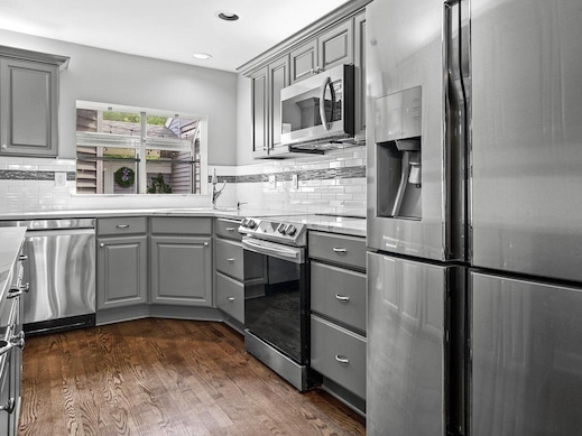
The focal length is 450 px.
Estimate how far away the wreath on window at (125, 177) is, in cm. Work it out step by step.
Edges: (124, 166), (124, 188)
Actual size ≈ 22.4 cm
Size in pixels = 188 − 166 = 22 px
Depth = focal length × actual size / size in pixels = 450 × 22.4 / 22 = 458.2 cm
